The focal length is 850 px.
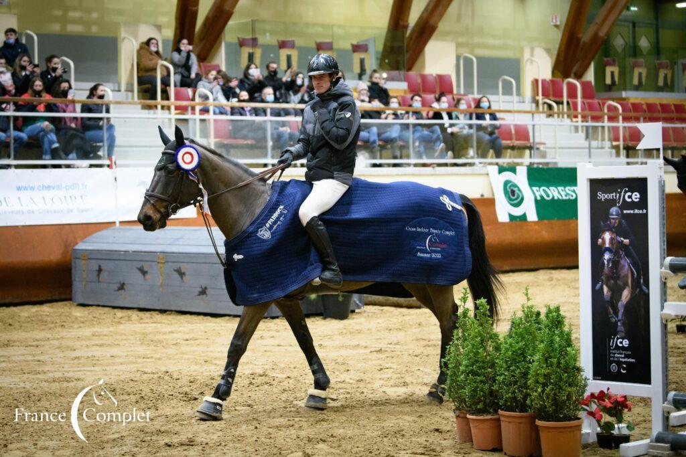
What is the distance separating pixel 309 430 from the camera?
5.33 m

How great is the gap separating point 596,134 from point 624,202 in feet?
37.5

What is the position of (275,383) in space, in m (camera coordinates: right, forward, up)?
(-0.54, 6.80, -1.24)

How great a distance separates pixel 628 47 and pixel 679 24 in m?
2.90

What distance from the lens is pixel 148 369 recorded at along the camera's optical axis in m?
7.40

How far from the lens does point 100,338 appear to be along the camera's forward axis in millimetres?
9125

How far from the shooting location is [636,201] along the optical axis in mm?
4914

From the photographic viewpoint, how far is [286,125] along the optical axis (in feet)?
41.2

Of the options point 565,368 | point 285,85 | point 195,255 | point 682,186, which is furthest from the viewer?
point 285,85

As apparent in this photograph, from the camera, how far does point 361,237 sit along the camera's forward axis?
614 centimetres

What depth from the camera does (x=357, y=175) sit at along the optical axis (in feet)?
42.8

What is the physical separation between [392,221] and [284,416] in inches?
63.6

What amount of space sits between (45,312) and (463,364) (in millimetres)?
7627

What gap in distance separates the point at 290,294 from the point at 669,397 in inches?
101

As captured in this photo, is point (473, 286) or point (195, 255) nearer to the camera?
point (473, 286)

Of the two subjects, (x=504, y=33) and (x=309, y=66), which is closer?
(x=309, y=66)

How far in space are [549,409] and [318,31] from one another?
15.4 meters

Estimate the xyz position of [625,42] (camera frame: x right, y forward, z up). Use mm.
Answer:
(7776, 23391, 5128)

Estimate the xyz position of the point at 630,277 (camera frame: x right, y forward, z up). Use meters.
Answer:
(1.66, 4.91, -0.28)

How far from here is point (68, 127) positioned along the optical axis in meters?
11.4

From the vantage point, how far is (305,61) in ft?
58.7

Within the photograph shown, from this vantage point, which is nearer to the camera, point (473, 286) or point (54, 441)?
point (54, 441)

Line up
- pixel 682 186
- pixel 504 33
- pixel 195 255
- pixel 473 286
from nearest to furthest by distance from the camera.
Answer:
pixel 682 186 < pixel 473 286 < pixel 195 255 < pixel 504 33
